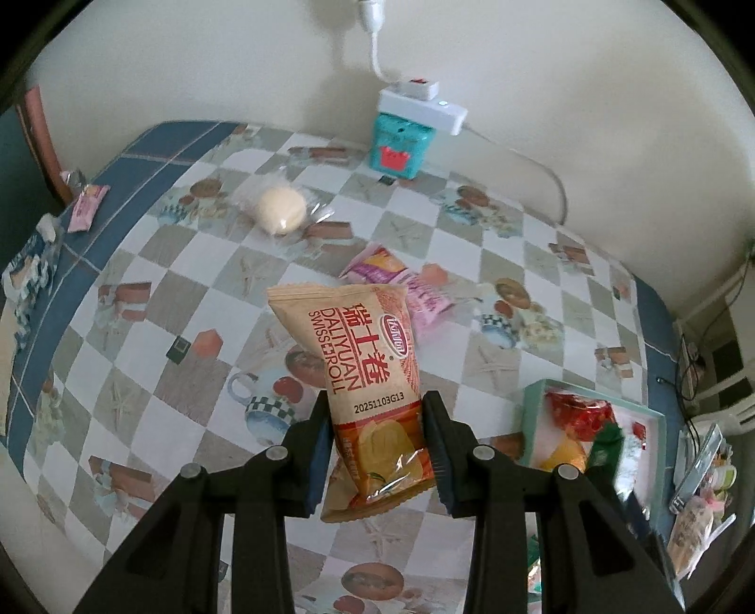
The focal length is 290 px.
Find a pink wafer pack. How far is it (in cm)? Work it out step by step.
Location: (373, 265)
Opposite edges: (355, 257), (438, 314)
Apparent span = √((438 - 355)² + (314 - 257)²) = 101 px
Physical span ≈ 9.8 cm
Distance = focal length × physical span / apparent span = 290 × 9.8 / 101 = 28.1 cm
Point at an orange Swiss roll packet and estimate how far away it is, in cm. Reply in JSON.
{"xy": [357, 327], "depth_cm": 11.0}
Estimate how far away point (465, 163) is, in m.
0.40
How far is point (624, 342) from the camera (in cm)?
33.4
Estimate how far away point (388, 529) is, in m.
0.20
